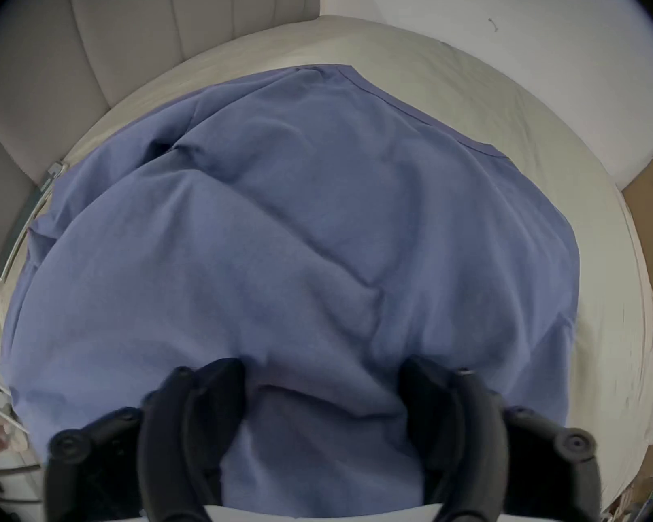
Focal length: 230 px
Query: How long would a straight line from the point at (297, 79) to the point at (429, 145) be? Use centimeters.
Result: Approx. 16.4 cm.
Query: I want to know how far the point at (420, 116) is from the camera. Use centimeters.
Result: Approx. 21.4 cm.
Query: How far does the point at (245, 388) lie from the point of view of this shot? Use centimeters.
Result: Approx. 11.6 cm.
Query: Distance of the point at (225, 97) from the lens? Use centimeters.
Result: Approx. 18.6 cm.
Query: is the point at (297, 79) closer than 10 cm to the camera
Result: No.
